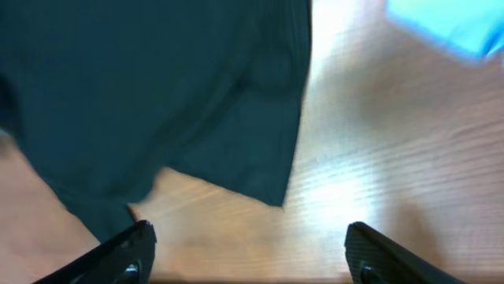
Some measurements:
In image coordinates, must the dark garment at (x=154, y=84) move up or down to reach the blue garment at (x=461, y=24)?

up

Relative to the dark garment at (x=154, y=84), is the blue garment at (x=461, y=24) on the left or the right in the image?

right

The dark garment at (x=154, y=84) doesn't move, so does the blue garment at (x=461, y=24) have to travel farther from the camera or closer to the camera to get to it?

farther

